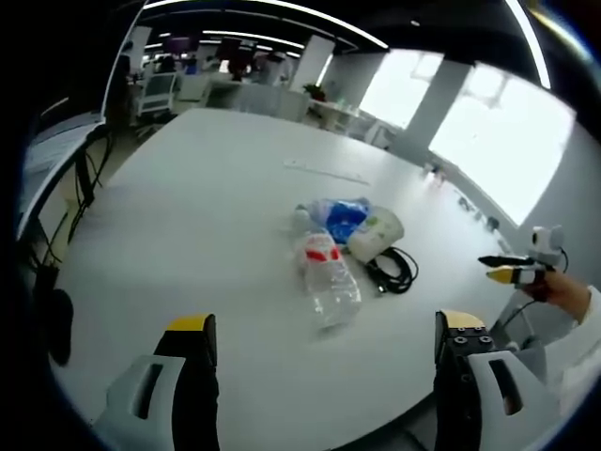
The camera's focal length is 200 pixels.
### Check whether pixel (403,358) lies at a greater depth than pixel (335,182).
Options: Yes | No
No

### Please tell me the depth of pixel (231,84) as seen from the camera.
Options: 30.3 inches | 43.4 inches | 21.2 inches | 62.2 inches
43.4 inches

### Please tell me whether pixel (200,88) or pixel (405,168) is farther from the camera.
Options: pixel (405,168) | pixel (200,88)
pixel (200,88)

